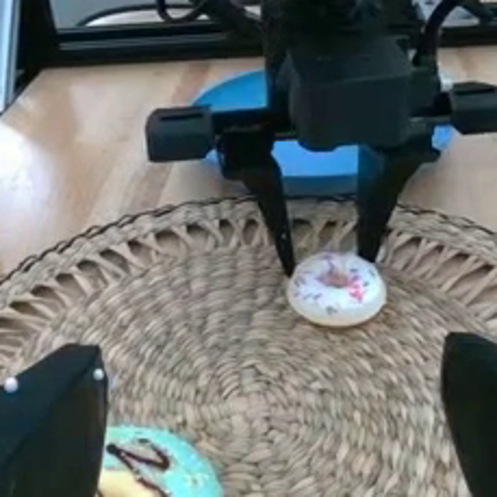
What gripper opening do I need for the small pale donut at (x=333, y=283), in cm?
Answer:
I'd estimate 4.8 cm.
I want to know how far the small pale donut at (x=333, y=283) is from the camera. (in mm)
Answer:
The depth is 354 mm.
